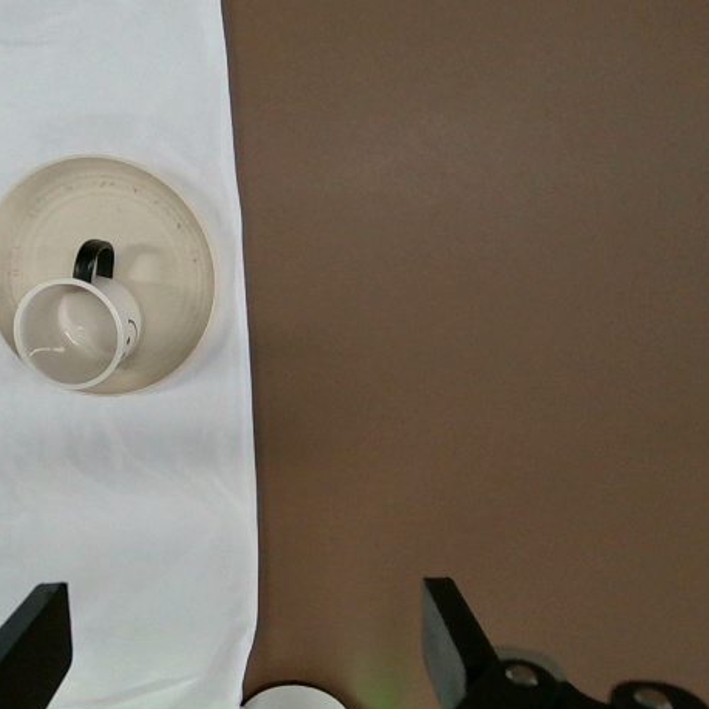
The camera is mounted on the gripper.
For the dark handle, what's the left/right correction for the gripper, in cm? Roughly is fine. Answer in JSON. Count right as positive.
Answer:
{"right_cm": -15}
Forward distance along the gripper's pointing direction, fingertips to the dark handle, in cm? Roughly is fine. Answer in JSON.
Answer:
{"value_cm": 37}
